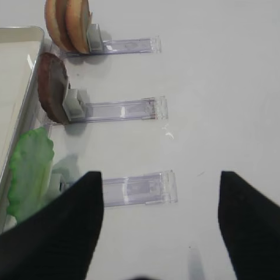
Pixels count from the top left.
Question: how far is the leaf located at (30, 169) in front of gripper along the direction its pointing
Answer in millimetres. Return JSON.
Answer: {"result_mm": 134}

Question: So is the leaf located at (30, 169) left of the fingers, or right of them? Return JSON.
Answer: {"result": "left"}

